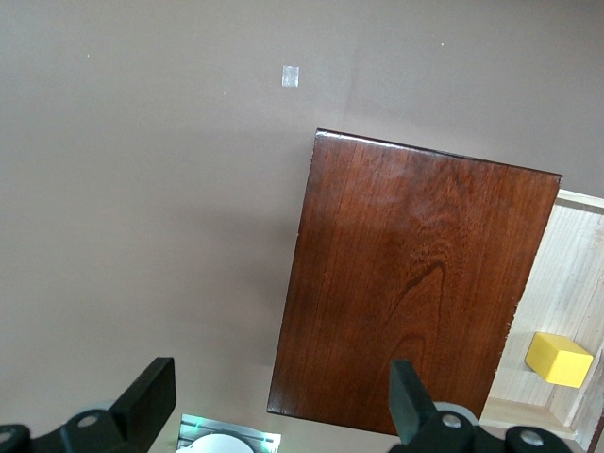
Q1. Any idea how wide the dark mahogany box at pixel (414, 283) is in centimetres?
A1. 25.3

Q2. Which is the closer of the two, the dark mahogany box at pixel (414, 283) or the yellow block at pixel (559, 360)?
A2. dark mahogany box

